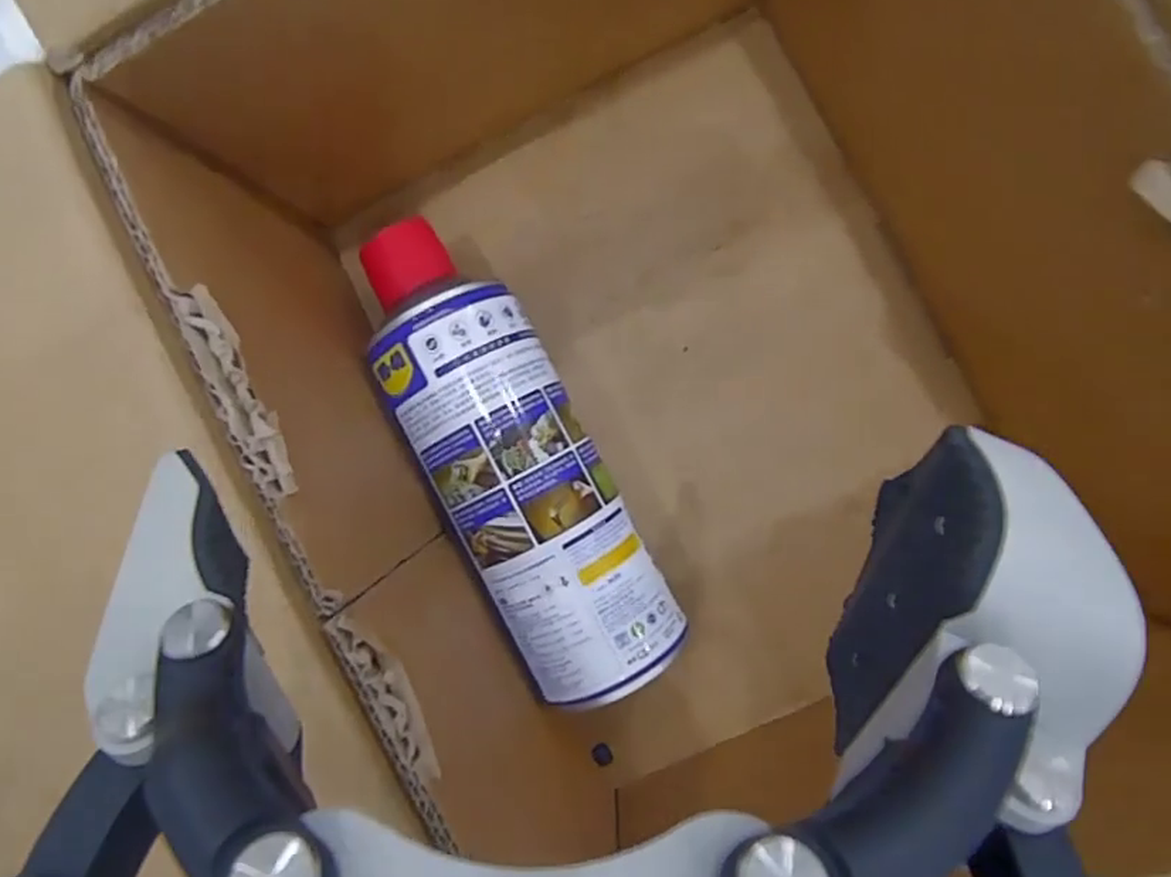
Please work out how wide the can is. Use centimeters.
6

What's the length of the vector from the box near (1022, 123) to the can near (512, 465)? Use centimeters.
19

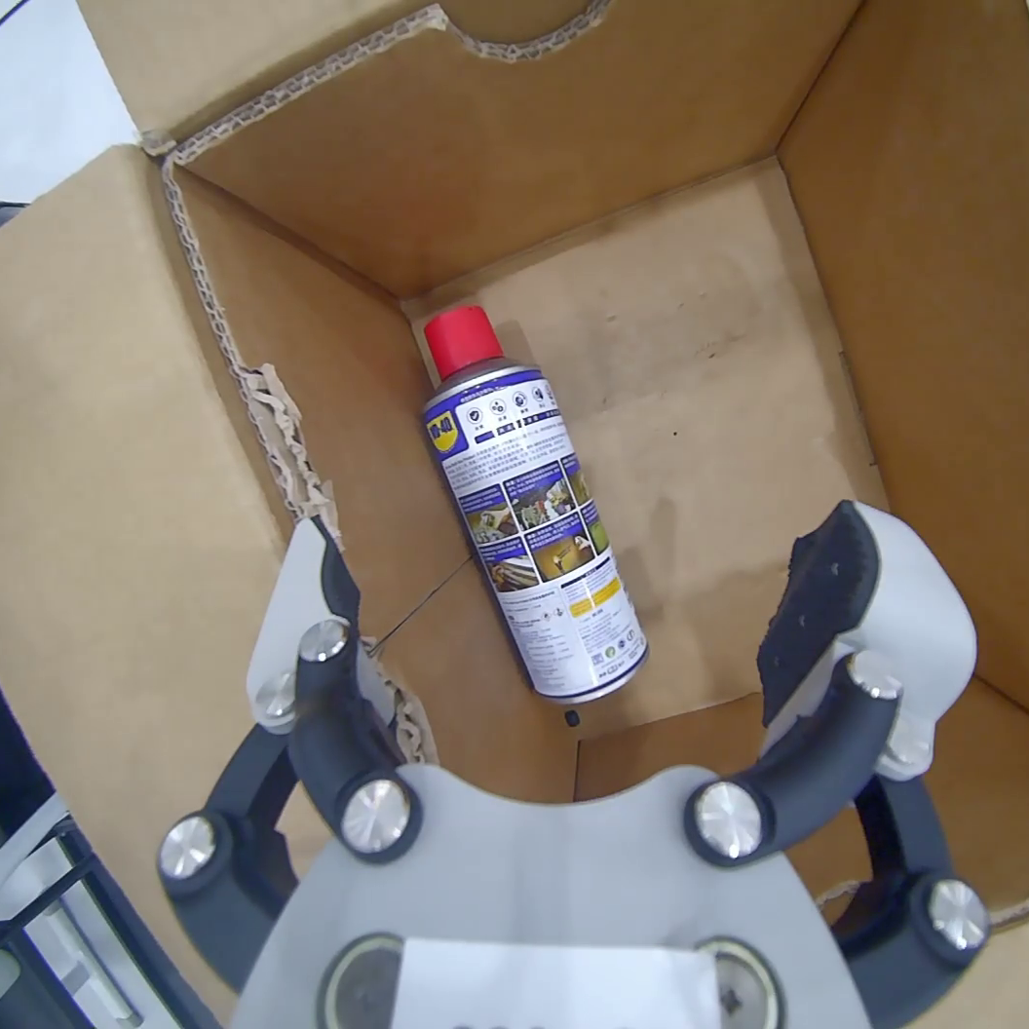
Please work out how wide the spray can is. Use centimeters.
6

What's the length of the vector from the spray can near (530, 527) to the cardboard box near (952, 290)? Use centimeters.
19

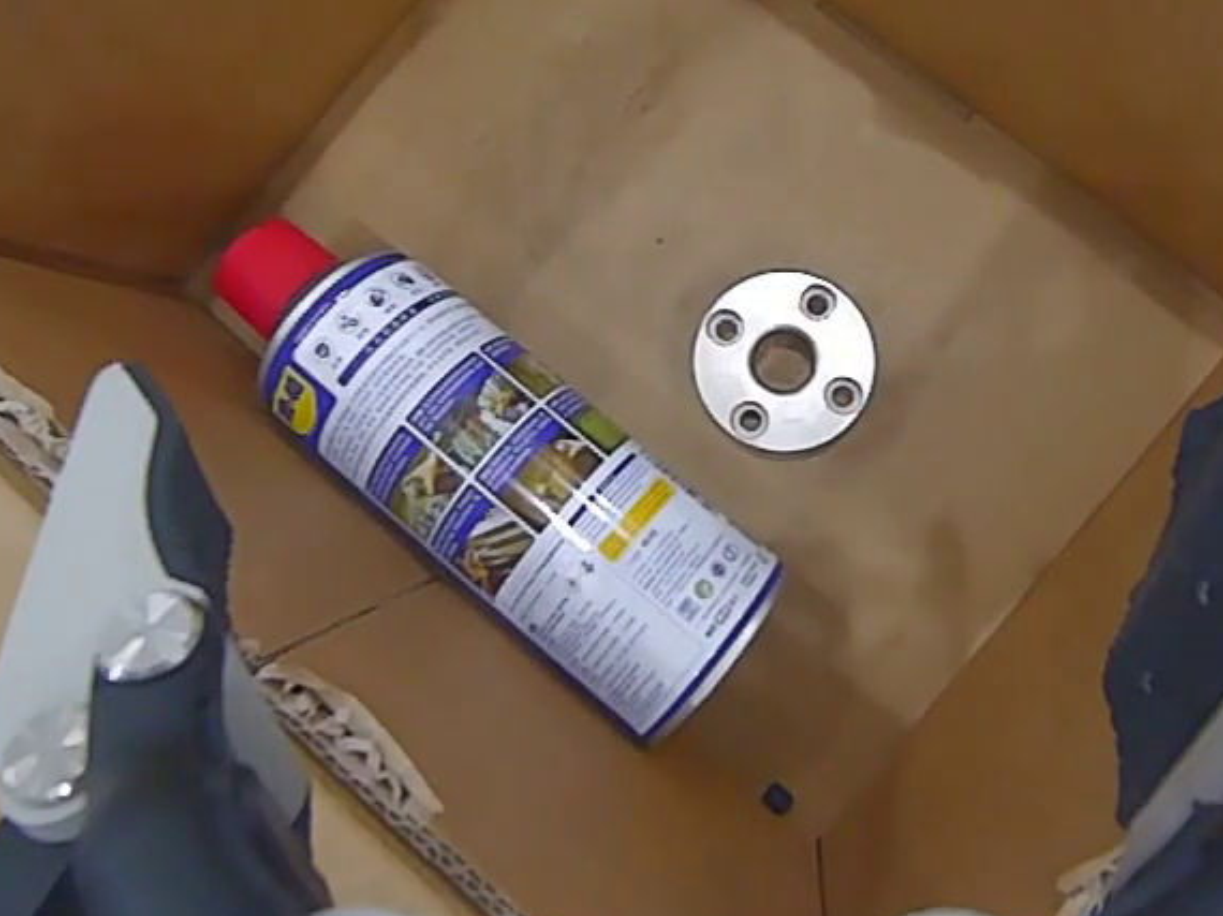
What's the length of the vector from the spray can near (513, 466) to the metal disc near (786, 363)? Use centimeters.
10

